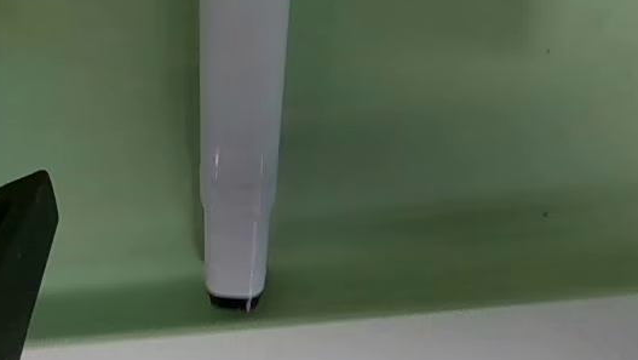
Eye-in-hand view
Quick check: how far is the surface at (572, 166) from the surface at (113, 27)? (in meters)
0.102 m.

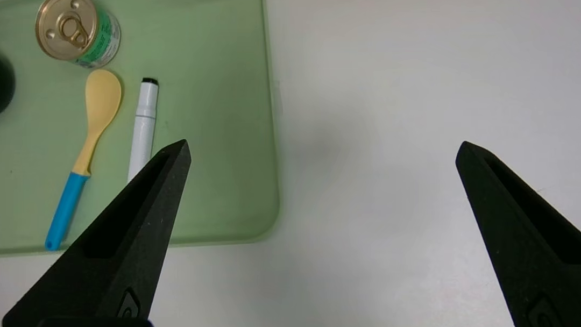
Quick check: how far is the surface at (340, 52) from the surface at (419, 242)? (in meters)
0.182 m.

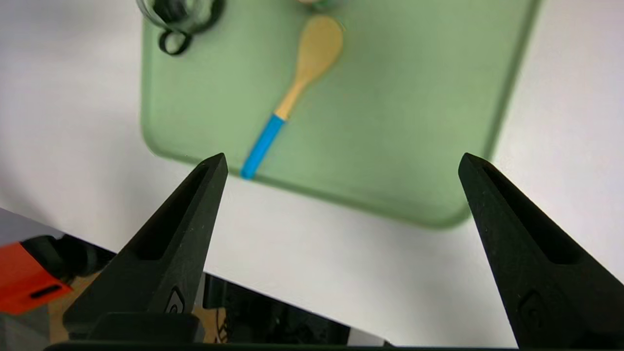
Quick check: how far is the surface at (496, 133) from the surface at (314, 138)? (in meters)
0.168 m.

